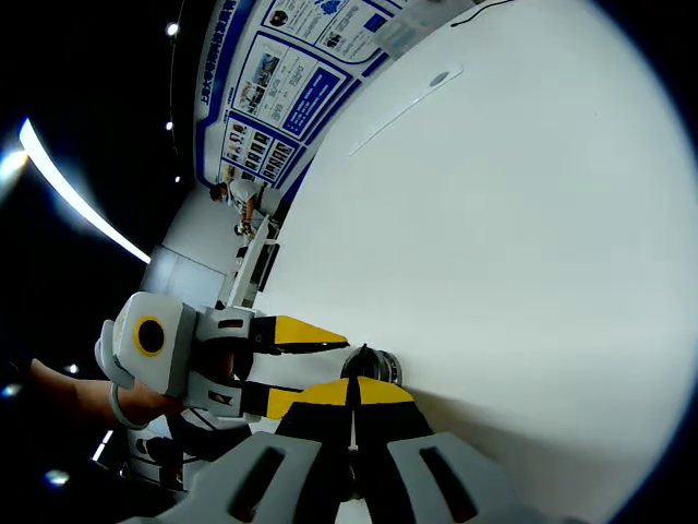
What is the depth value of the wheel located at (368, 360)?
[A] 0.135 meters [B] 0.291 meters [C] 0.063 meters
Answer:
[A] 0.135 meters
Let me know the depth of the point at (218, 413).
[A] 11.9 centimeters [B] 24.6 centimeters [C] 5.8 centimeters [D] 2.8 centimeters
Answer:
[A] 11.9 centimeters
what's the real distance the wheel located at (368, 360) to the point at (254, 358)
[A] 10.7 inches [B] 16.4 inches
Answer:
[B] 16.4 inches
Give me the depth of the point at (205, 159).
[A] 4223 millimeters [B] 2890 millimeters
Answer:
[B] 2890 millimeters
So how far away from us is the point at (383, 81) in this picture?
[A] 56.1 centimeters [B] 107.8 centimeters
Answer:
[A] 56.1 centimeters
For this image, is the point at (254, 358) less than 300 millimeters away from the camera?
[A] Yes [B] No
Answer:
[B] No
